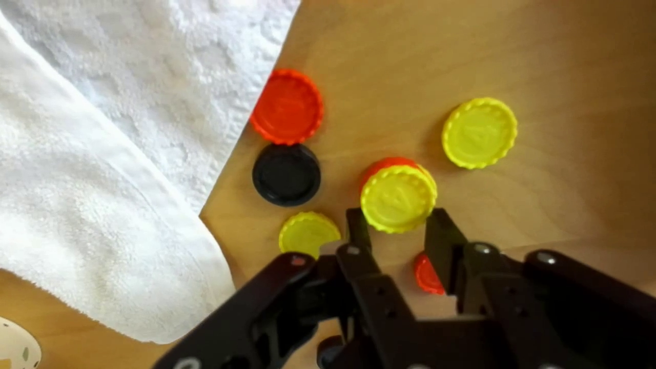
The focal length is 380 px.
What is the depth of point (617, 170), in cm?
18.0
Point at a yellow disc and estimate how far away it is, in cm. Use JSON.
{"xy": [479, 134], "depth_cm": 16.5}
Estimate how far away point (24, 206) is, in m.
0.173
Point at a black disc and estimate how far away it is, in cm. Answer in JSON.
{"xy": [285, 169], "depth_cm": 17.1}
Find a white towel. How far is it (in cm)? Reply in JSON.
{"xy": [105, 237], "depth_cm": 17.7}
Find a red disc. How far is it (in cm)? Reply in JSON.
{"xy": [427, 278], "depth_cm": 20.7}
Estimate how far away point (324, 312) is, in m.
0.121
